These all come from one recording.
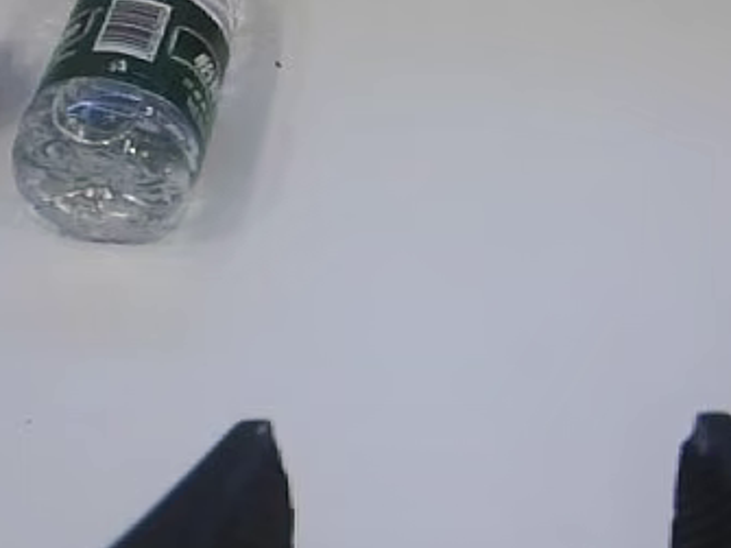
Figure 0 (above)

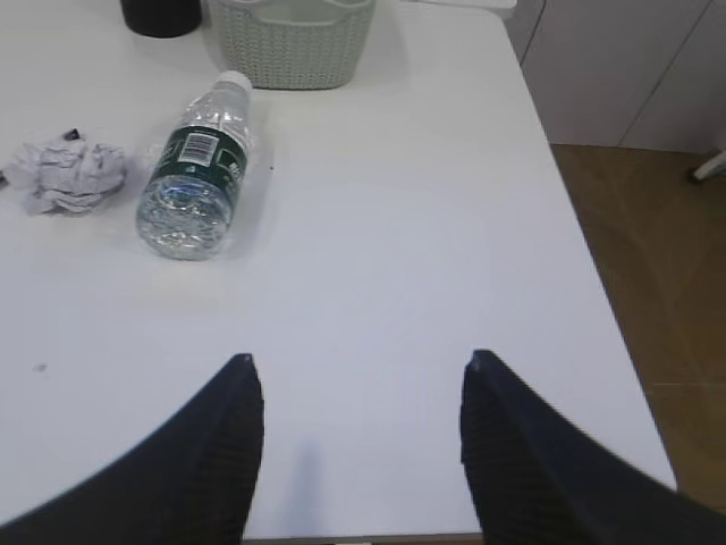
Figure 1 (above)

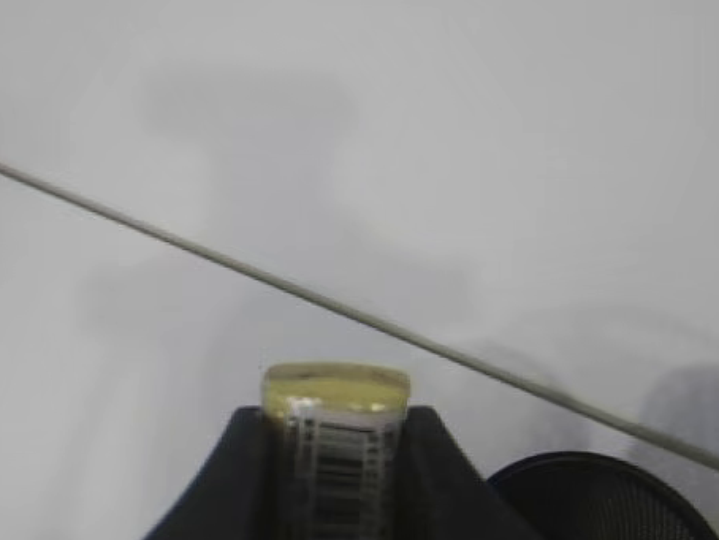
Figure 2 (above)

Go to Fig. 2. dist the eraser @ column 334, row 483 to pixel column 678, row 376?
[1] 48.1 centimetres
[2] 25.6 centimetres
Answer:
[2] 25.6 centimetres
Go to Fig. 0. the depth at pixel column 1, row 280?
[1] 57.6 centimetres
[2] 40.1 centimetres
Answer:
[2] 40.1 centimetres
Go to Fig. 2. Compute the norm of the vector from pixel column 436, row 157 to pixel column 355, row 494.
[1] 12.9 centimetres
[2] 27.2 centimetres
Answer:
[2] 27.2 centimetres
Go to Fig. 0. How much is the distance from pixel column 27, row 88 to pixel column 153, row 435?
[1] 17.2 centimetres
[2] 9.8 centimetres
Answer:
[1] 17.2 centimetres
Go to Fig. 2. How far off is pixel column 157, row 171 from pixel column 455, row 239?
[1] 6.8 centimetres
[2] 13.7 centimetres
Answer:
[2] 13.7 centimetres
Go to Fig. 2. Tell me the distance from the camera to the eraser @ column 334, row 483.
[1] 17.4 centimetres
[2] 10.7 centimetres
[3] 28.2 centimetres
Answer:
[2] 10.7 centimetres
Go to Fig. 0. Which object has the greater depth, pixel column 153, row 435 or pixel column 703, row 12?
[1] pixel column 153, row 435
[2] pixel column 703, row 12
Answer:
[2] pixel column 703, row 12
